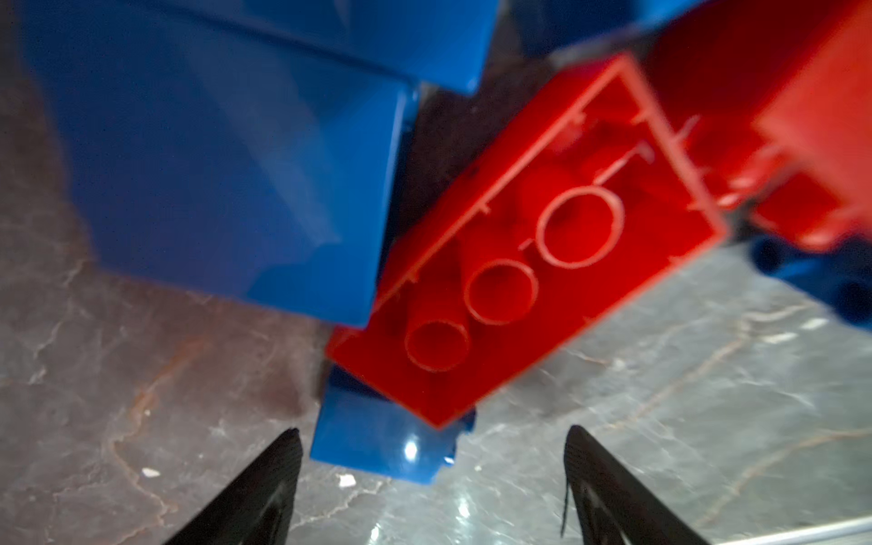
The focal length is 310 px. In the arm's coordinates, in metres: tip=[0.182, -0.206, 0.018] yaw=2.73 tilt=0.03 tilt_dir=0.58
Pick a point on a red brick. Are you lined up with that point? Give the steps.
Red brick: pixel (542, 246)
Spot straight below the gripper: (433, 442)
Gap right in the image ~ 0.019 m
Gap up in the image ~ 0.069 m
Image right, in the arm's axes = (cos(yaw), sin(yaw)) = (cos(2.73), sin(2.73)) = (-0.916, 0.400)
Image up, in the arm's axes = (-sin(yaw), cos(yaw)) = (-0.400, -0.916)
Move = gap right * image right + gap up * image up = 0.019 * (-0.916, 0.400) + 0.069 * (-0.400, -0.916) = (-0.045, -0.056) m
Target = tip + move = (0.182, -0.206) + (-0.045, -0.056) = (0.137, -0.262) m
Length of the move = sqrt((-0.045)**2 + (-0.056)**2) = 0.072 m
Lined up (within 0.02 m)? 0.072 >= 0.02, so no
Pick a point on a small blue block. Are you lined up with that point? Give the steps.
Small blue block: pixel (377, 443)
Spot straight below the gripper: (433, 442)
Gap right in the image ~ -0.015 m
Gap up in the image ~ 0.009 m
Image right, in the arm's axes = (cos(yaw), sin(yaw)) = (cos(2.73), sin(2.73)) = (-0.916, 0.400)
Image up, in the arm's axes = (-sin(yaw), cos(yaw)) = (-0.400, -0.916)
Move = gap right * image right + gap up * image up = -0.015 * (-0.916, 0.400) + 0.009 * (-0.400, -0.916) = (0.010, -0.014) m
Target = tip + move = (0.182, -0.206) + (0.010, -0.014) = (0.192, -0.220) m
Length of the move = sqrt(0.010**2 + (-0.014)**2) = 0.017 m
Lined up (within 0.02 m)? 0.017 < 0.02, so yes
